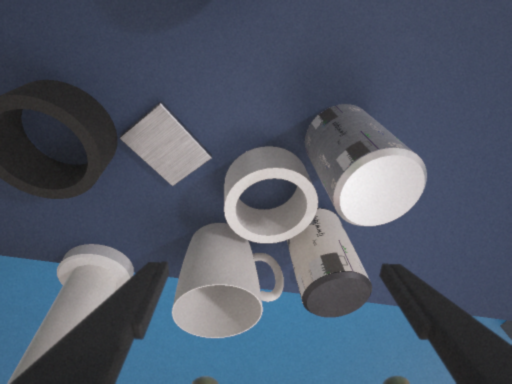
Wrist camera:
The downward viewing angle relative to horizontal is 55 degrees.
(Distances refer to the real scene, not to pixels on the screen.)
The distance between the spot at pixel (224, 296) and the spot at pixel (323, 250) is 151 mm.
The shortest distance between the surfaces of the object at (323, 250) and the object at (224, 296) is 16 mm.
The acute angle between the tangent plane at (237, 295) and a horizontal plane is 85 degrees.
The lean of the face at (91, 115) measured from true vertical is 0 degrees.
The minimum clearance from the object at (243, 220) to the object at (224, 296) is 18 mm.
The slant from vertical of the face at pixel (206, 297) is 5 degrees.
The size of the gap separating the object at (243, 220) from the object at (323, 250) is 11 mm.
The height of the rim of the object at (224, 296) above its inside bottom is 100 mm.
